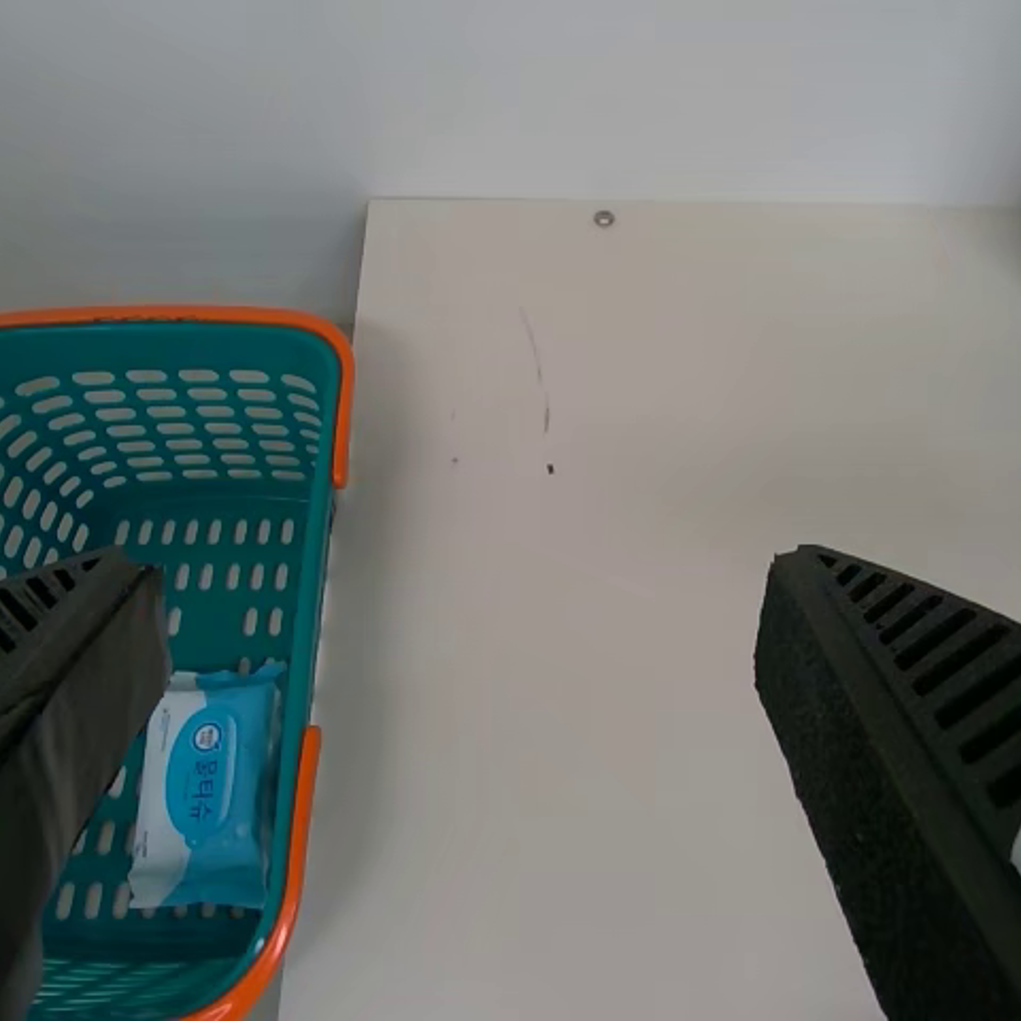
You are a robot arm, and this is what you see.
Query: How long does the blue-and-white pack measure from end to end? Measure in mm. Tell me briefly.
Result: I'd say 139 millimeters.
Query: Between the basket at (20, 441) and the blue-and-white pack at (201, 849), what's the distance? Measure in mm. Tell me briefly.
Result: It's about 290 millimeters.
